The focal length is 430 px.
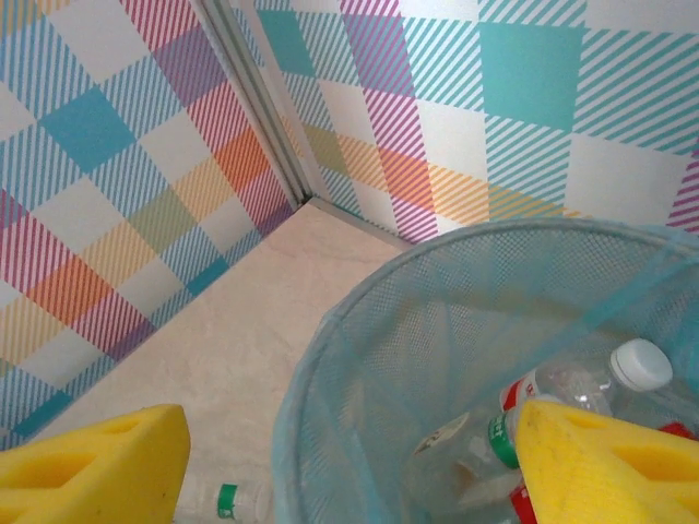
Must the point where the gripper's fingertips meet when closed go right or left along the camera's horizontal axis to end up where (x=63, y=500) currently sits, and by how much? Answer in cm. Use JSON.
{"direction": "left", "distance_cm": 3.9}

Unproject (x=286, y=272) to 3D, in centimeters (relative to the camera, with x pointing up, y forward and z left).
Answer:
(-1.5, 72.0, 9.6)

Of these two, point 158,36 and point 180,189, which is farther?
point 180,189

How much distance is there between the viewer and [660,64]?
0.287 m

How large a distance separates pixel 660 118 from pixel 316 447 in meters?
0.329

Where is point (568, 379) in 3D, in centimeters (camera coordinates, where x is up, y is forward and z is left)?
(-8.8, 32.3, -17.0)

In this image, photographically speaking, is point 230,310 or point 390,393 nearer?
point 390,393

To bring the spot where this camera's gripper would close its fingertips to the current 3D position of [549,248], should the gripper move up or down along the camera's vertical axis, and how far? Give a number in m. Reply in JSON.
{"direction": "up", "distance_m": 0.045}

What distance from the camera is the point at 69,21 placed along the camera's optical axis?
0.521 m

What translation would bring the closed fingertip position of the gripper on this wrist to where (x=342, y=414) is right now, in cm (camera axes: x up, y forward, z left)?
(-5.8, 17.3, 0.3)

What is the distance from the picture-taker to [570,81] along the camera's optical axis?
337 mm

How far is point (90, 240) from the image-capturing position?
2.109 feet

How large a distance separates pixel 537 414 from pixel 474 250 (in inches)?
8.76

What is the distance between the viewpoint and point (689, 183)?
0.326m

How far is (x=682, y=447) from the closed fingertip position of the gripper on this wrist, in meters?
0.059

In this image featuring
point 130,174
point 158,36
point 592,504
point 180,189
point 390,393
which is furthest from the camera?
point 180,189

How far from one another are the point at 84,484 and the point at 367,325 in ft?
0.770

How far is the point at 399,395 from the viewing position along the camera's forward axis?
1.092 ft

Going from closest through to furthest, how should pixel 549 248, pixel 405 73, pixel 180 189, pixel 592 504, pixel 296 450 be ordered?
pixel 592 504, pixel 296 450, pixel 549 248, pixel 405 73, pixel 180 189

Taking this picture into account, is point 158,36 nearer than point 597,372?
No

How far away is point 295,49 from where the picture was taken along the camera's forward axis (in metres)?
0.574

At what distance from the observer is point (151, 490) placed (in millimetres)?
78

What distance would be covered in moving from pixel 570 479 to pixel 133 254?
2.418 feet

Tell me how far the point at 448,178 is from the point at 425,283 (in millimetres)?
262

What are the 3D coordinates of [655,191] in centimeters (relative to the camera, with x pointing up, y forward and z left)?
(5.9, 34.9, -25.6)

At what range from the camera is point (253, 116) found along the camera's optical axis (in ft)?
2.425

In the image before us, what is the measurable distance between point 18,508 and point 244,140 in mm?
749
